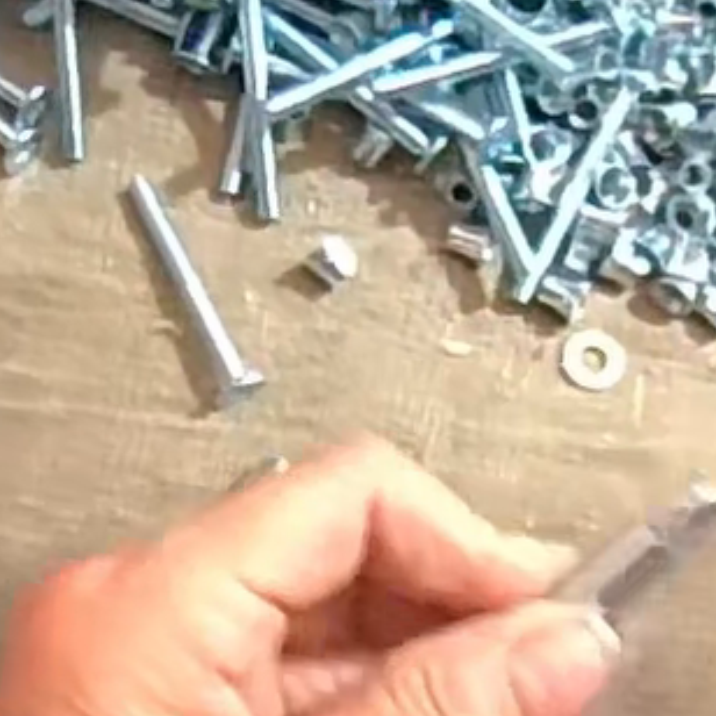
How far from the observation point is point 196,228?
317mm

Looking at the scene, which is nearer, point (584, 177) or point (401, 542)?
point (401, 542)

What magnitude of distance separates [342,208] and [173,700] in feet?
0.487

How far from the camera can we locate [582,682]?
222mm

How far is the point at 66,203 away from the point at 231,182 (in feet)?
0.123

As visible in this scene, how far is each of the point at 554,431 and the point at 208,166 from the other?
3.76 inches

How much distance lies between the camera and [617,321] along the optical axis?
1.050 feet

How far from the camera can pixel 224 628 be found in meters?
0.202

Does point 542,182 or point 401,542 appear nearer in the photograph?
point 401,542

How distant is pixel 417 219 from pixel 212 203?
46 millimetres

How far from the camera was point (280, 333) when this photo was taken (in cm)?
31.2

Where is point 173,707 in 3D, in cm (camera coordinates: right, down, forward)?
(-2.6, 4.8, 19.9)

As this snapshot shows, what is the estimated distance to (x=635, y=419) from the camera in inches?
12.36

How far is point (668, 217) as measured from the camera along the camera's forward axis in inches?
12.63

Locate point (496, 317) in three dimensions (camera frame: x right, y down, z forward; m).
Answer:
(0.030, -0.009, 0.317)

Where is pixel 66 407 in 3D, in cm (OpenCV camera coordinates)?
(-6.2, 1.1, 30.0)

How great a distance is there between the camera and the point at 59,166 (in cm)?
31.9

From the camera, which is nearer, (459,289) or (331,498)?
(331,498)

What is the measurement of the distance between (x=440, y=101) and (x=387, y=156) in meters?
0.017

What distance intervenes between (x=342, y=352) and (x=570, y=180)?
62mm

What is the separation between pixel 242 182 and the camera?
1.045 feet
